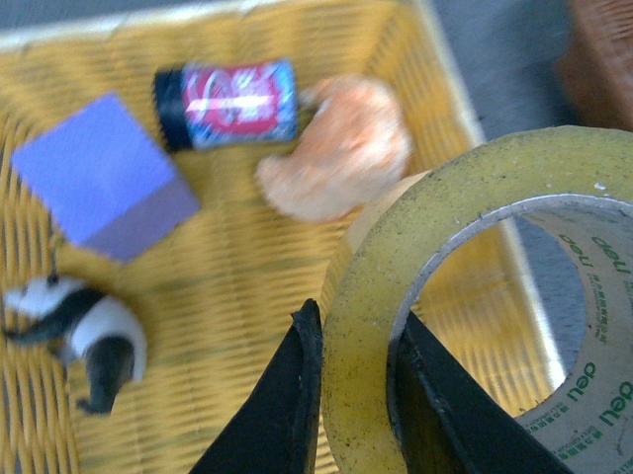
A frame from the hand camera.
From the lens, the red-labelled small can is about 21.8 centimeters away.
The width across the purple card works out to 5.7 centimeters.
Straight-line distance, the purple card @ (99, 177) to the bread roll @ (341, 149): 11.9 centimeters.
